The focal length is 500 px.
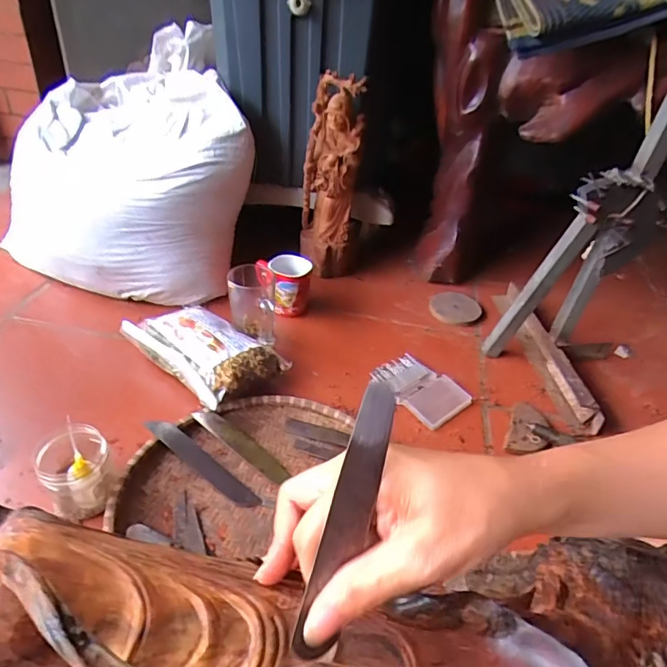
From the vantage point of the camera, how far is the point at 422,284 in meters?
1.047

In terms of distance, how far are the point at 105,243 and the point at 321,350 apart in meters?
0.424

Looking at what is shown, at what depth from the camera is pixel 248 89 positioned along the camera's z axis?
0.989 metres

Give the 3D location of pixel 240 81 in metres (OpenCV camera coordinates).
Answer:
(-0.186, -0.500, 0.989)

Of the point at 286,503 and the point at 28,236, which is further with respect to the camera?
the point at 28,236

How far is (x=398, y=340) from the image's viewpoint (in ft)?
2.896

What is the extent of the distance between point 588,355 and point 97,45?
4.667ft

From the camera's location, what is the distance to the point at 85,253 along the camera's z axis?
0.877 m

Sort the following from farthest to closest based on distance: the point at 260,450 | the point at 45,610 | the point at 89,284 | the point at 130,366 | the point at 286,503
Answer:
the point at 89,284, the point at 130,366, the point at 260,450, the point at 286,503, the point at 45,610

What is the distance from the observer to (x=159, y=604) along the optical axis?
23.9 cm

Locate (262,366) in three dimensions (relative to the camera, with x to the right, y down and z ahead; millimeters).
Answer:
(-105, 49, 734)

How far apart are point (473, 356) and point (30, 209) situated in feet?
2.918

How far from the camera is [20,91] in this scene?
1418 millimetres

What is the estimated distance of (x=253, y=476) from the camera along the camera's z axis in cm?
62.3

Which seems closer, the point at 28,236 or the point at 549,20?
the point at 549,20

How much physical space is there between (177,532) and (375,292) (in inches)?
23.69

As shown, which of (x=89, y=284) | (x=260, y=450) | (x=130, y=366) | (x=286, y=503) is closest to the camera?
(x=286, y=503)

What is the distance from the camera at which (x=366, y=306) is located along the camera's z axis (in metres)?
0.961

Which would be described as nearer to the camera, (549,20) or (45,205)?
(549,20)

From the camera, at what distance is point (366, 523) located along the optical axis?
231 millimetres

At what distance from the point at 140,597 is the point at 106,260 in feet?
2.452

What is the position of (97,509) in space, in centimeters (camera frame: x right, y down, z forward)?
(-26.7, 19.9, 56.4)

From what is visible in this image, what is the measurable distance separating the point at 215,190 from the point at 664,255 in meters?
1.144
